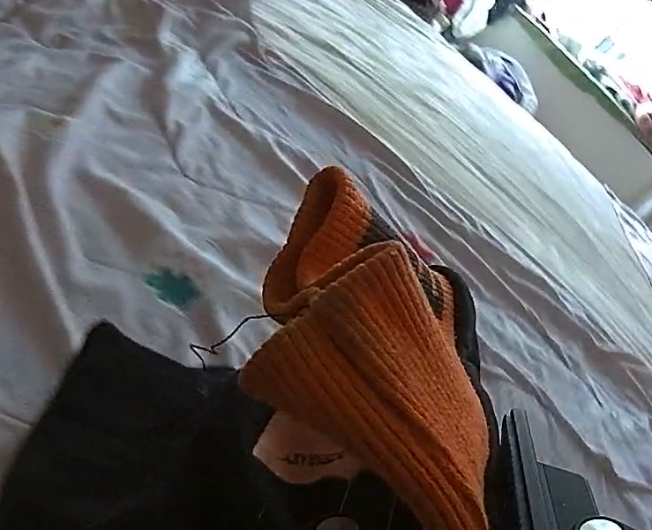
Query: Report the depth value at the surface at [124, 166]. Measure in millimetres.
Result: 383 millimetres
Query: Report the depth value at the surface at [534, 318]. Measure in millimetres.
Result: 602 millimetres
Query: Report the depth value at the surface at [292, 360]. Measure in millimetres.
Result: 83 millimetres
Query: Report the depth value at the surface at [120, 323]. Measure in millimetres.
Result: 301 millimetres
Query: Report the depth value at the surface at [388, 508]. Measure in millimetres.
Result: 85 millimetres
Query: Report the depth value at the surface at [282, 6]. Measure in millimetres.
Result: 862 millimetres
